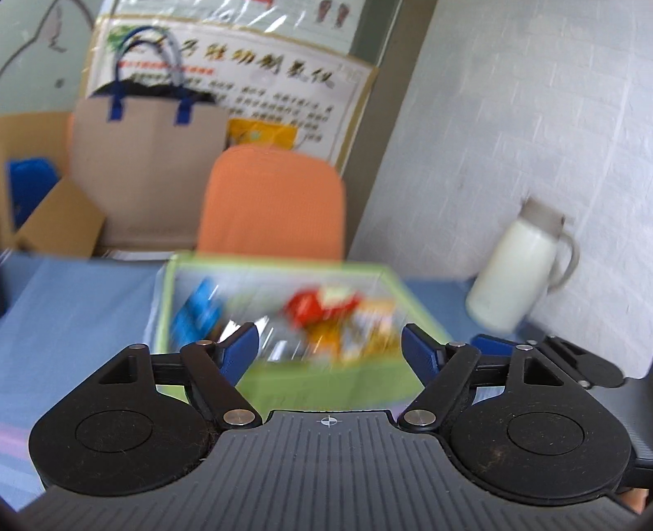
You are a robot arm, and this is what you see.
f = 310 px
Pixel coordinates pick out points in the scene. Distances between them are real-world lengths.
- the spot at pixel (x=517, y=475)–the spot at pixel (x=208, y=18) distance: 106.6 cm
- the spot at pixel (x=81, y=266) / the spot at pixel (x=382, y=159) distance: 103.8 cm
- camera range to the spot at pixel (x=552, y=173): 51.7 cm
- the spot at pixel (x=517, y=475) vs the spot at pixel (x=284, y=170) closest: the spot at pixel (x=517, y=475)
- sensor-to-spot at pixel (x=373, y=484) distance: 4.3 cm
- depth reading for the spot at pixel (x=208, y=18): 64.7 cm
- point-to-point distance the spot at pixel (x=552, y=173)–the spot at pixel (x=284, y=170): 62.4 cm
